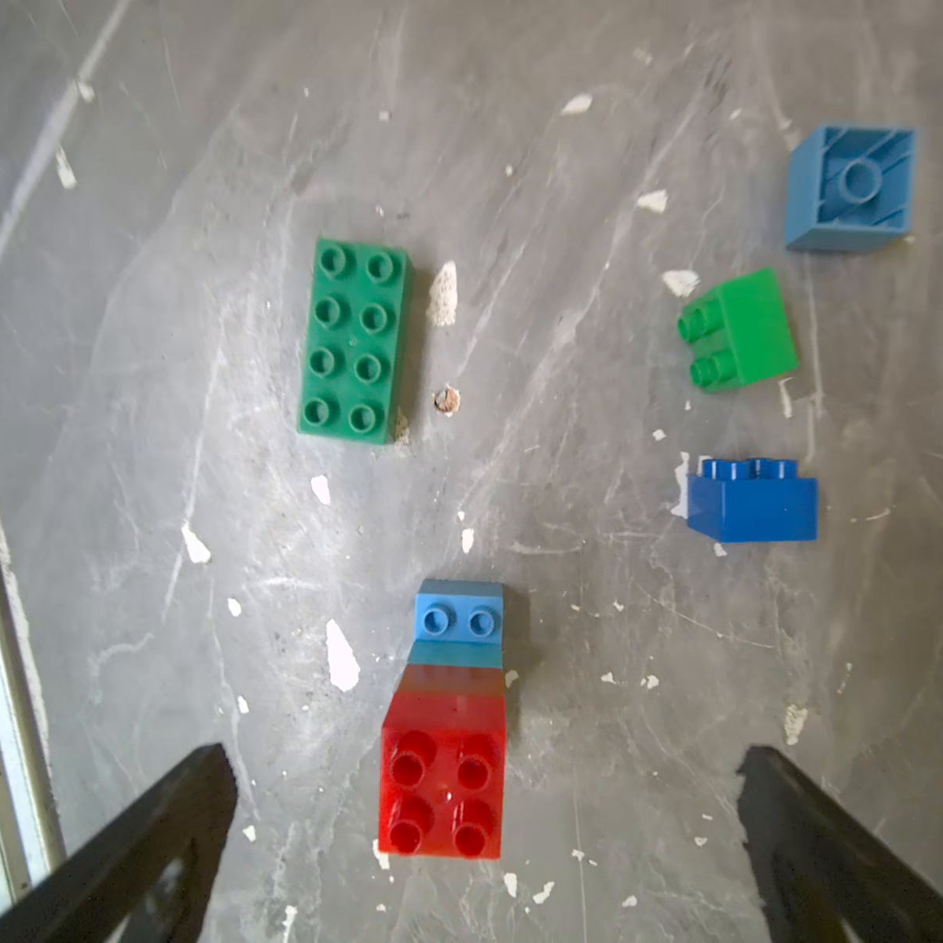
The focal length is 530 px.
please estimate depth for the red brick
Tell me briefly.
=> Seen from the camera, the red brick lies at a depth of 5 inches.
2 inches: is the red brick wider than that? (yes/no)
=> no
